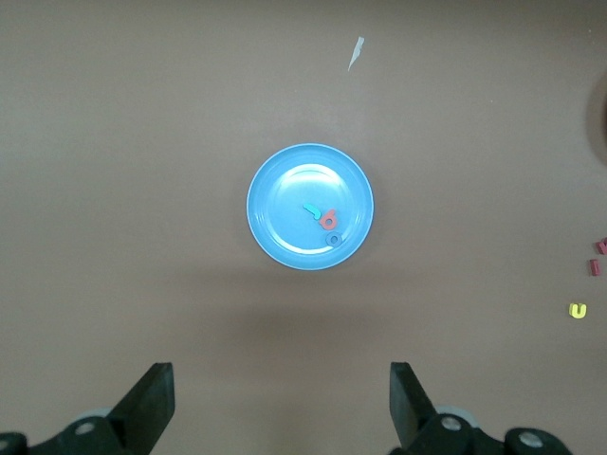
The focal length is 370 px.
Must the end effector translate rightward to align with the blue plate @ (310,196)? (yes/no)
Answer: yes
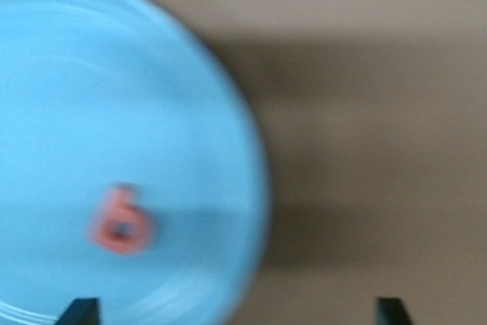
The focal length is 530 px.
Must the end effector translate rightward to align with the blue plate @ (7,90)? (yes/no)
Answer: no
